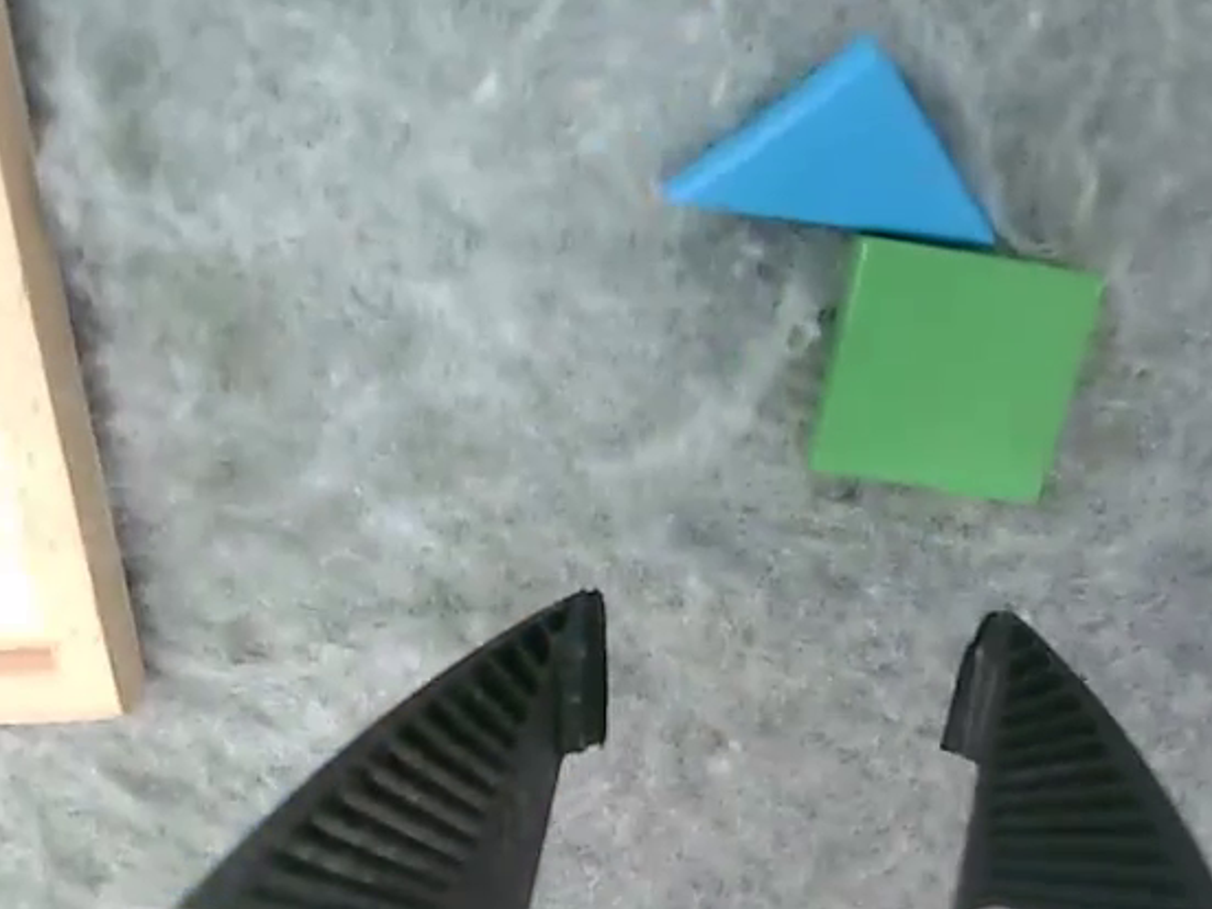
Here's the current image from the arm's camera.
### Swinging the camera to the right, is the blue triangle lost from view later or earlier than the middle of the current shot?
later

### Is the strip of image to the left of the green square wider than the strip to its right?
yes

